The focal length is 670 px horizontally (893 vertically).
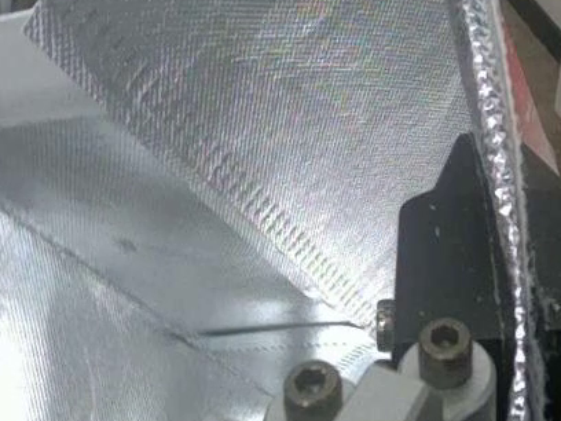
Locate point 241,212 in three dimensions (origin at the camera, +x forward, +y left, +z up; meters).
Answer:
(0.226, 0.012, 0.000)

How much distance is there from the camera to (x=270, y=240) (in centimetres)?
22.8

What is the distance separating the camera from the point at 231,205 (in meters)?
0.226

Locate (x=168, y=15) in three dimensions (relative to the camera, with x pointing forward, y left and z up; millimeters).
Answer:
(203, 31, 42)

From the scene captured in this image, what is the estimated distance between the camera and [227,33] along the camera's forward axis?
200 mm

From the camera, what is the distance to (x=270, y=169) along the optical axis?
0.216 m

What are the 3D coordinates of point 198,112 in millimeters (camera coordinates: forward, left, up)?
(214, 24, 23)

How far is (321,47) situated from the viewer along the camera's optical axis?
191 mm

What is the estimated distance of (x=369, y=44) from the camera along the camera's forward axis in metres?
0.184

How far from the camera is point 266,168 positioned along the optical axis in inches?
8.51

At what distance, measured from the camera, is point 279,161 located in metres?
0.213

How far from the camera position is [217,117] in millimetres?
213
